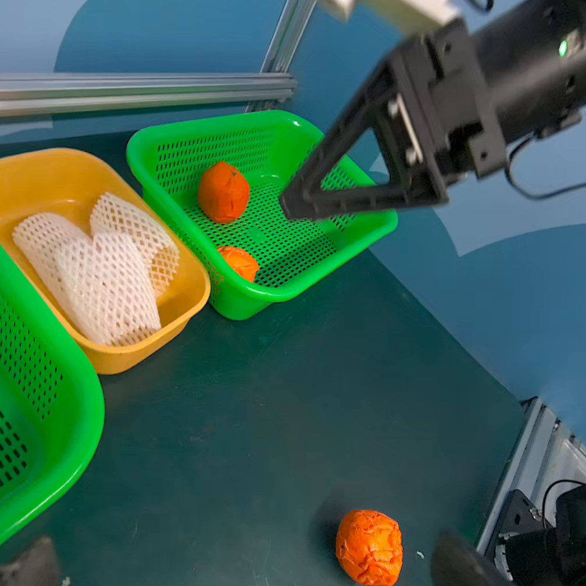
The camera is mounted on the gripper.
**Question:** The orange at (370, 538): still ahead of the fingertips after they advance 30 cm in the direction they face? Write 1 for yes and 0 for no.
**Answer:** 0

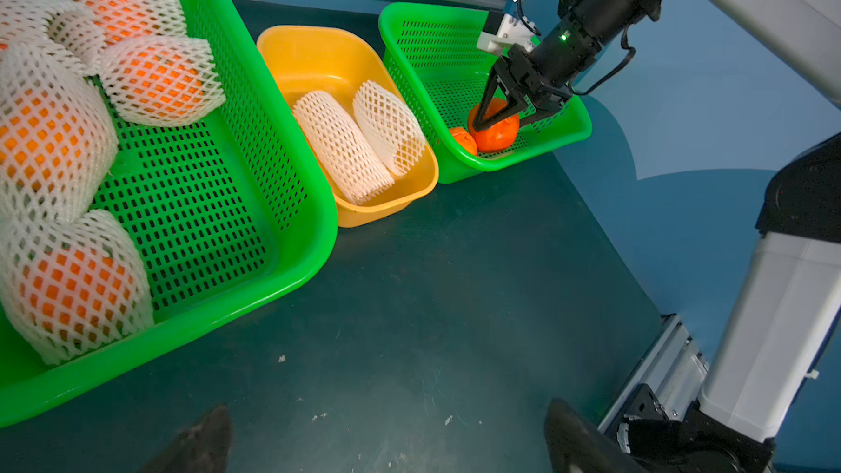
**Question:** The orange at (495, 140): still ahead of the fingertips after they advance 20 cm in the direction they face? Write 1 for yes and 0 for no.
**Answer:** 1

